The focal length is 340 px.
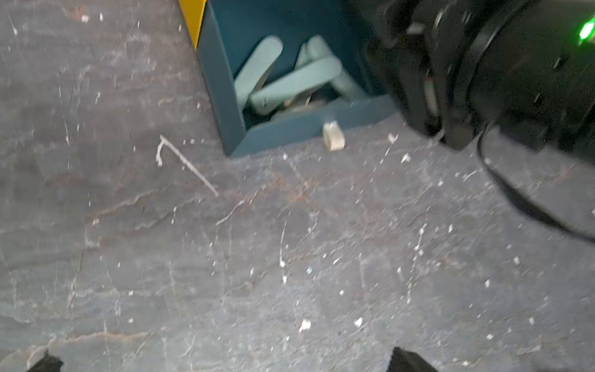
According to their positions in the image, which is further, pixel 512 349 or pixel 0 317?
pixel 512 349

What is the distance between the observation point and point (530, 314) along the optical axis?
39.9 centimetres

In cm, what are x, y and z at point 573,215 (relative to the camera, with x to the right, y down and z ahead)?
(31.2, 3.3, 46.9)

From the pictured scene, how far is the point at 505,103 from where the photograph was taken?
0.170 metres

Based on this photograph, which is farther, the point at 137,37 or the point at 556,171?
the point at 556,171

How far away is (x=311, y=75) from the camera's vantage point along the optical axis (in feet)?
1.094

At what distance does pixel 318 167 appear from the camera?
33.8 cm

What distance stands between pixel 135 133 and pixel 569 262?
0.481m

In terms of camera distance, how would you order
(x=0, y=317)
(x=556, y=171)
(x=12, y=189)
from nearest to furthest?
1. (x=0, y=317)
2. (x=12, y=189)
3. (x=556, y=171)

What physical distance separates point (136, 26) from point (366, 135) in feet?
0.815

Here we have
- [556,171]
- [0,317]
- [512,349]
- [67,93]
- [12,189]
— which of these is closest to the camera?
[0,317]

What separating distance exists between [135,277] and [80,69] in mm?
174

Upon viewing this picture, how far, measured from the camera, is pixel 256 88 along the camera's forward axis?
1.062 ft

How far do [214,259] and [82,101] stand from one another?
0.554 feet

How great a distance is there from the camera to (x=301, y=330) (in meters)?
0.289

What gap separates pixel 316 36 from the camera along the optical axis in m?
0.349

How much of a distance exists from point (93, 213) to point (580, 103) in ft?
0.930

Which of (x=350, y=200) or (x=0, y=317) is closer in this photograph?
(x=0, y=317)

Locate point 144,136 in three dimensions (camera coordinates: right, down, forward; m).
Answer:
(-0.132, -0.041, 0.272)

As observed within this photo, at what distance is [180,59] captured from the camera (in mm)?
305

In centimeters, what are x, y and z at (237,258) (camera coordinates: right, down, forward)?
(-5.2, 5.7, 28.1)

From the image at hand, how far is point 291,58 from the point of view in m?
0.354

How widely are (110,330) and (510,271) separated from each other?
393 mm
